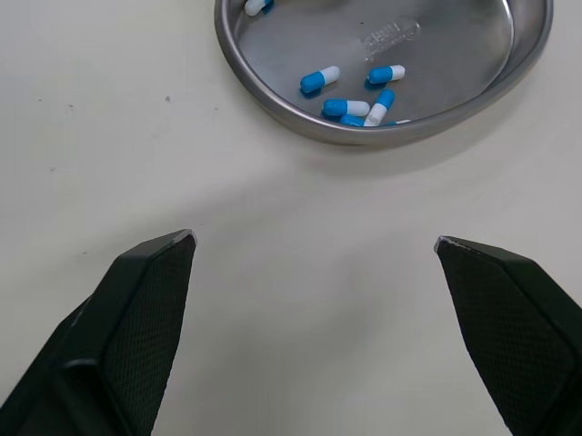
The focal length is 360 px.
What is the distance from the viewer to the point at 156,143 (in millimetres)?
163

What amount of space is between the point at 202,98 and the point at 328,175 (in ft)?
0.23

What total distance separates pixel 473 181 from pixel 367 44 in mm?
89

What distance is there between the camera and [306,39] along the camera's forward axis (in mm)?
182

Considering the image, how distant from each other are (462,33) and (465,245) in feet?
0.52

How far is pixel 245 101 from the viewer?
0.17 metres

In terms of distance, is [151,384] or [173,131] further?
[173,131]

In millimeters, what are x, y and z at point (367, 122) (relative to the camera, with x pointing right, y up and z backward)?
(36, 46, -168)

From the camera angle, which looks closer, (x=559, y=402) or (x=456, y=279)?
(x=559, y=402)

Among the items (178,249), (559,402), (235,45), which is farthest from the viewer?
(235,45)

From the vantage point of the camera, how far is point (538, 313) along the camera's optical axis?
0.06 metres

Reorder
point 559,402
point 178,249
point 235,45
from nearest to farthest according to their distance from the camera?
1. point 559,402
2. point 178,249
3. point 235,45

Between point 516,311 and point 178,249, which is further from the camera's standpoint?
point 178,249

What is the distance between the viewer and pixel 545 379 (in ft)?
0.20

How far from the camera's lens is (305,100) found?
17.3cm

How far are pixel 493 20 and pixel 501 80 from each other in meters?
0.06

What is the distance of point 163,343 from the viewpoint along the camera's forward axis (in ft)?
0.24

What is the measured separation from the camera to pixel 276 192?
165 mm

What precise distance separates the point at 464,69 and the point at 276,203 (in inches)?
4.96

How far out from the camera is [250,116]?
0.17 meters

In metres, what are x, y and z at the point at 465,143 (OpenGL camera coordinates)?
(0.090, 0.040, -0.182)

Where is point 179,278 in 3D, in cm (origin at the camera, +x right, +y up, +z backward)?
(-2.8, -1.5, -8.9)

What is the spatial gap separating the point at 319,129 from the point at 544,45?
119mm
